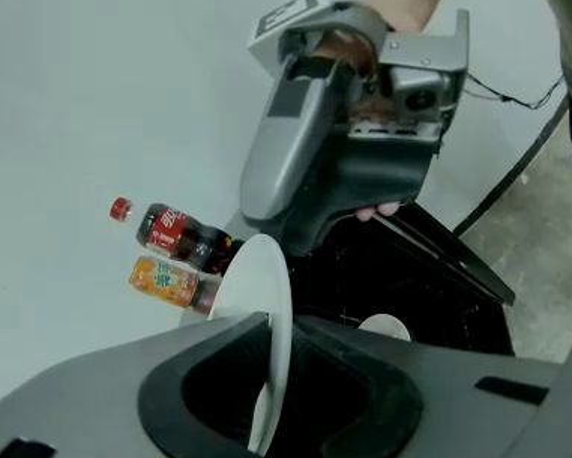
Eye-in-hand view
> The point at (212, 140) to the point located at (167, 283), how far?
around 43.2 centimetres
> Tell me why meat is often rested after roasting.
To help it keep its juices.
> Which object has the greater depth, the point located at (167, 283) or the point at (212, 140)?
the point at (212, 140)
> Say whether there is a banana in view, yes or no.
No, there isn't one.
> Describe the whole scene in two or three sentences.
A gripper holds a thin white disc-like object above a pale surface, with a cola bottle and an orange-labelled container lying nearby. Another grey handheld device, with a person's hand on it, reaches in from the top. A black bin or crate sits beside the surface, and a grey floor is visible at the right.
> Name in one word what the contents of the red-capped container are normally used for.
Drinking
